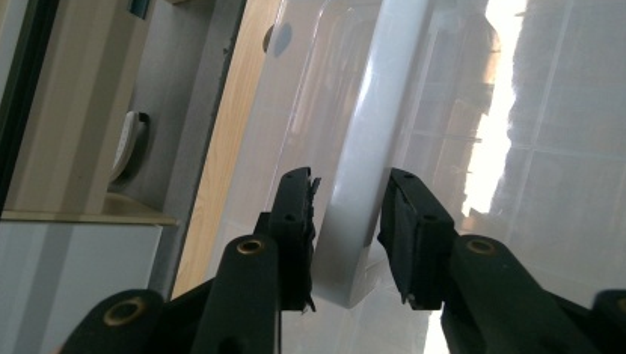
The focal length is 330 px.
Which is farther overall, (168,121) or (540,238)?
(168,121)

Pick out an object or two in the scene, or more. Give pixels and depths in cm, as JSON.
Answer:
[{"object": "white handle", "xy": [371, 169], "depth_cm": 9.6}]

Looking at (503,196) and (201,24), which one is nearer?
(503,196)

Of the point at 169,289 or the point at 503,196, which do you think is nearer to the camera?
the point at 503,196

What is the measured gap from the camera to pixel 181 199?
1510 mm

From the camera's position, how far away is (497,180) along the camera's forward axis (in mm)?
263

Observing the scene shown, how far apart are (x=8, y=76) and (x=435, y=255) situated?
1.339 metres

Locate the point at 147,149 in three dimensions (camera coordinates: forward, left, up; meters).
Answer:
(1.757, 0.893, 0.146)

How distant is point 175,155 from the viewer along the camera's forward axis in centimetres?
159.6

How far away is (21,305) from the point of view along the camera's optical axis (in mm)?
1092

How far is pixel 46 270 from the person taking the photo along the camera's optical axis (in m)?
1.126

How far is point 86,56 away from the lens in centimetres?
113.6

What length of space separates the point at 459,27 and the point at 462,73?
44mm

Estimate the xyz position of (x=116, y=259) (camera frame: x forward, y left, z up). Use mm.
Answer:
(1315, 791, -335)

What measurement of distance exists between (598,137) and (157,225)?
151.3 centimetres

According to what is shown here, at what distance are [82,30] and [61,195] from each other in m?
0.577

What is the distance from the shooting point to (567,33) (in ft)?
0.817

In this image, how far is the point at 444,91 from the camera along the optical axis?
0.298m
